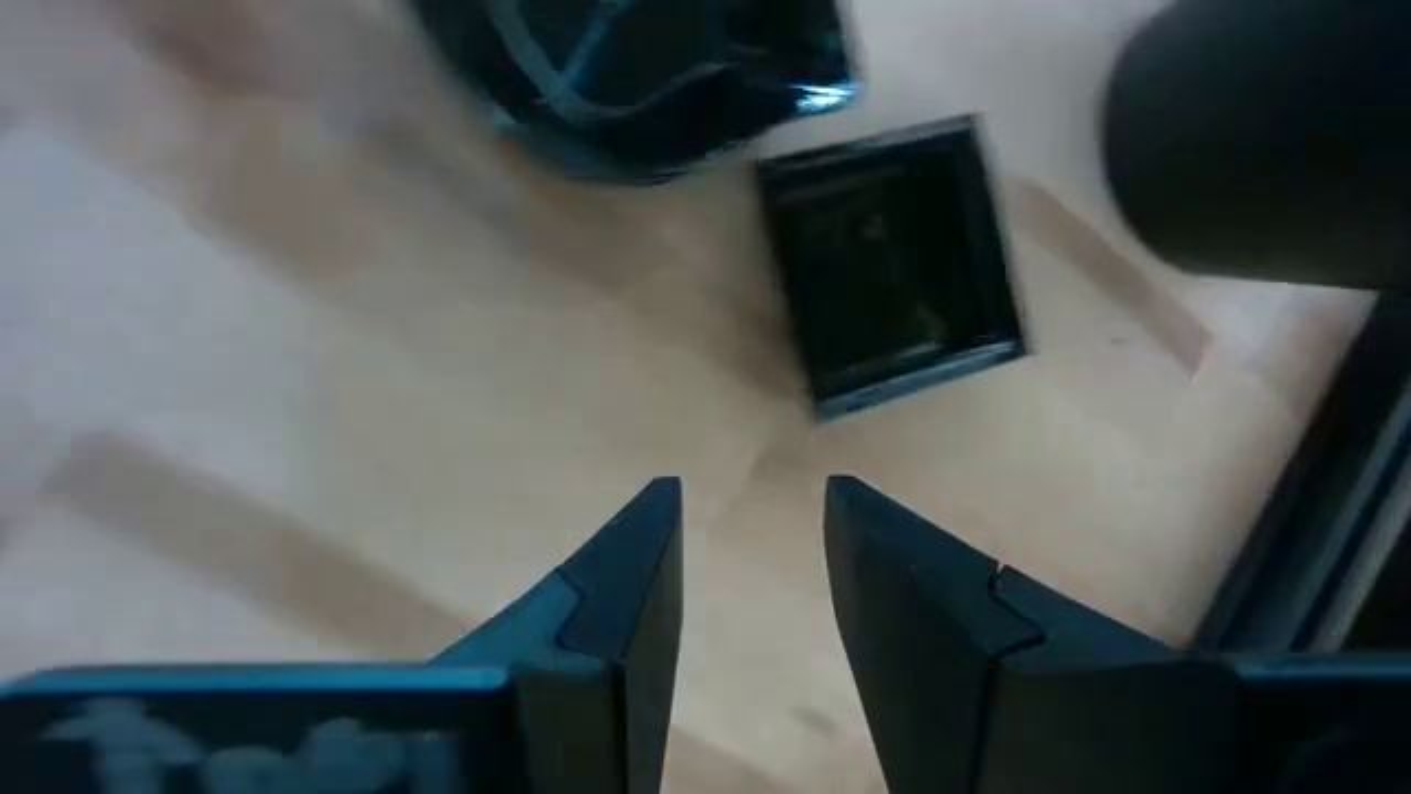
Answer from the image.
Operator: Find the distance between the small square black plate and the camera.
Robot: 18.3 cm.
Operator: Tell me if the small square black plate would slide into a 7.9 cm opening without touching the sides. Reply YES or NO.
Robot: YES.
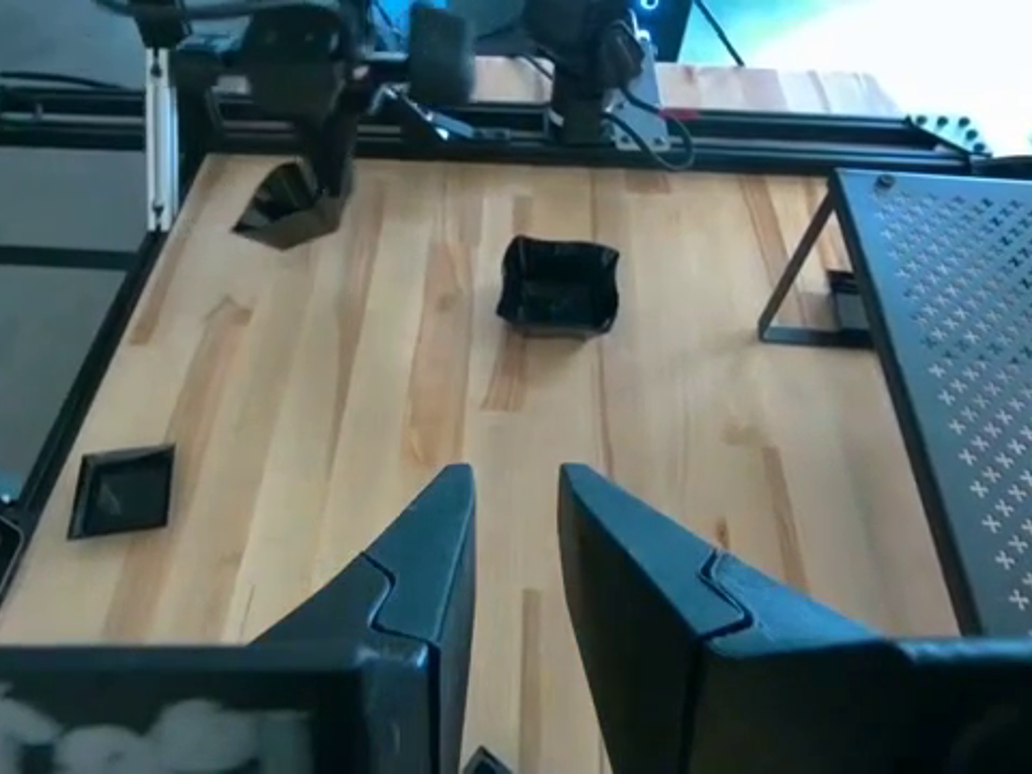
Operator: Find the distance between the small square black plate @ (x=121, y=502) and the camera.
Robot: 46.0 cm.
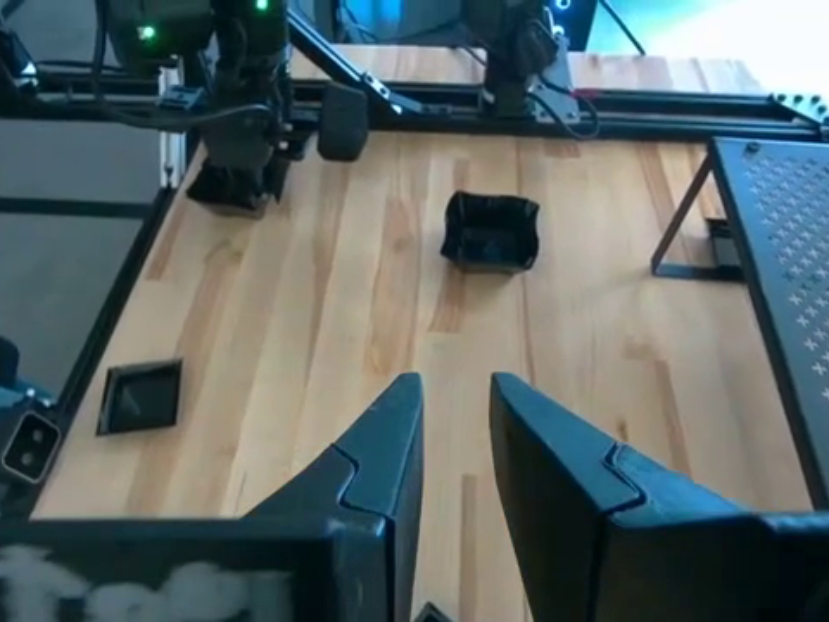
Operator: Find the distance between the small square black plate @ (x=144, y=386) and the camera.
Robot: 46.9 cm.
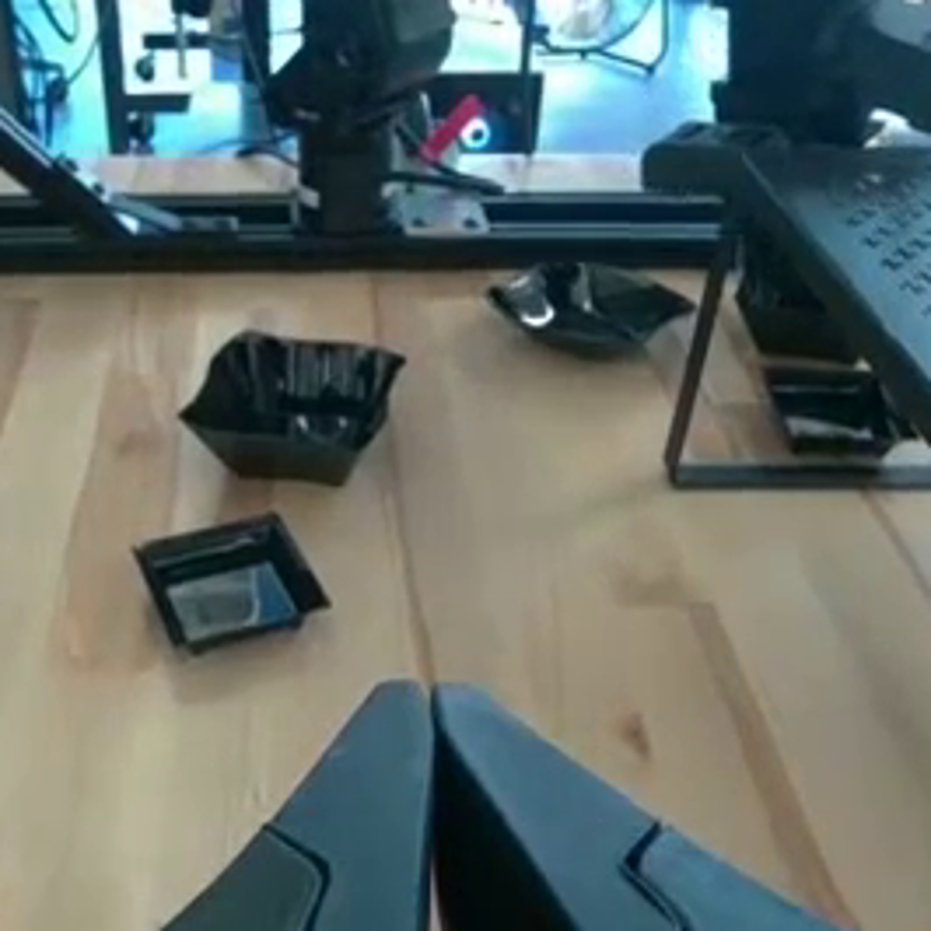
Operator: Find the distance between the small square plate @ (x=229, y=575) and the camera.
Robot: 45.5 cm.
